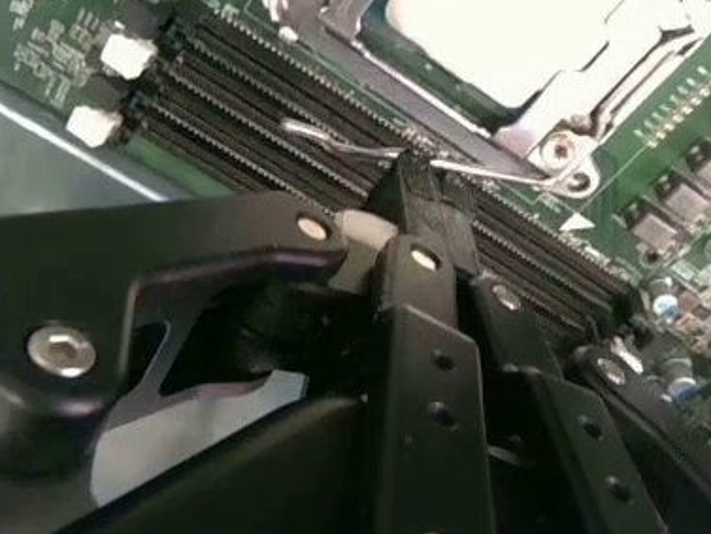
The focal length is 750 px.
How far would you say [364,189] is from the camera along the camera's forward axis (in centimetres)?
19.1

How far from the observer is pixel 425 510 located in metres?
0.069

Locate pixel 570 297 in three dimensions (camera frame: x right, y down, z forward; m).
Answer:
(0.059, 0.008, 0.205)

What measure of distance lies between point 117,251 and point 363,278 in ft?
0.137

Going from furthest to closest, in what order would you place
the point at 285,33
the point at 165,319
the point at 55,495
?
1. the point at 285,33
2. the point at 165,319
3. the point at 55,495

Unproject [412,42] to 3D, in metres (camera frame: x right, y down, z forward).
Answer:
(0.012, -0.049, 0.162)

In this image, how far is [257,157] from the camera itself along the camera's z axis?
0.188 metres

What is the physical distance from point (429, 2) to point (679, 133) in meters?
0.069

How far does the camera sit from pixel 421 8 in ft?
0.512

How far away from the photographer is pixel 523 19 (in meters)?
0.156

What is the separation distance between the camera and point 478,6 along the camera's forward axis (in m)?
0.155

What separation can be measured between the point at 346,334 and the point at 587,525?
46 mm

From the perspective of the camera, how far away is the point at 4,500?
67mm

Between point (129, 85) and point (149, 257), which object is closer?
point (149, 257)

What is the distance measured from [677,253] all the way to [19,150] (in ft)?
0.559

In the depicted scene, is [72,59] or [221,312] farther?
[72,59]

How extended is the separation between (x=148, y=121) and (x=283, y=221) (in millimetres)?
88

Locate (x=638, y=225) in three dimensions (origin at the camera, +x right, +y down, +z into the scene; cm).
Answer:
(7.0, -1.0, 18.4)

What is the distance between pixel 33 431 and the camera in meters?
0.066

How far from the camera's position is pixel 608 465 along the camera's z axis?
87 millimetres

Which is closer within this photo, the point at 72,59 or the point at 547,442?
the point at 547,442

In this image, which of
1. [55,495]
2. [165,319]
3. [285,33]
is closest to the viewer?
[55,495]

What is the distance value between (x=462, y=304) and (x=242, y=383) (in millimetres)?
38
